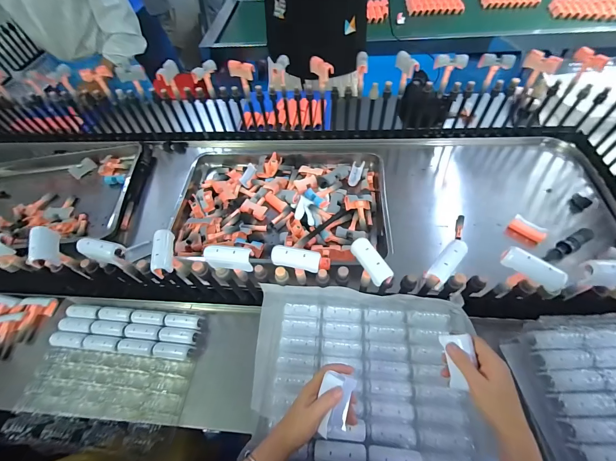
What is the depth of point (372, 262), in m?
0.428
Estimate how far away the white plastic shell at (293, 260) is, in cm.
44.9
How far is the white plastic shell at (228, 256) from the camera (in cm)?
47.2
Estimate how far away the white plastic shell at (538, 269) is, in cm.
41.6
